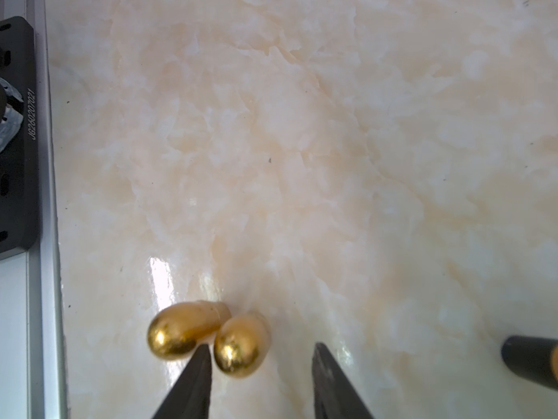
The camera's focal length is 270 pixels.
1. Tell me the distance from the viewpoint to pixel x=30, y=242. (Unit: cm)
It's 16.4 cm away.
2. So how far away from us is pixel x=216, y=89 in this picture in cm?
About 19.9 cm from the camera.
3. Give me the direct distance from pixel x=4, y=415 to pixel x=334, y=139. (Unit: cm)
approx 24.6 cm
